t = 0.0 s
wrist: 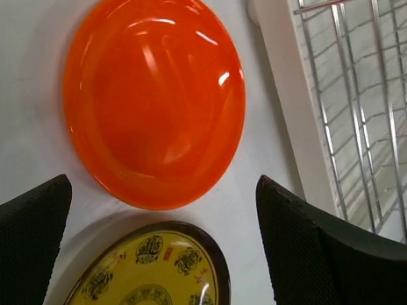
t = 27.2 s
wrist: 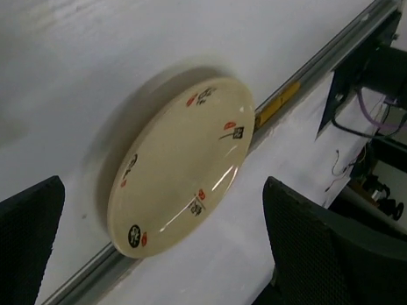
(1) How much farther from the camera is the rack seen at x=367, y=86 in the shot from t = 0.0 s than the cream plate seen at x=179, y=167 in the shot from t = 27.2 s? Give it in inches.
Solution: 5.1
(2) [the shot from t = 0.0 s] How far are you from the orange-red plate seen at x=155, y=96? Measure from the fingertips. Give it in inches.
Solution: 4.1
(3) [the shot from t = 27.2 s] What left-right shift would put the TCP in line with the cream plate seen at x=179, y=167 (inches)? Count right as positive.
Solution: 0.4
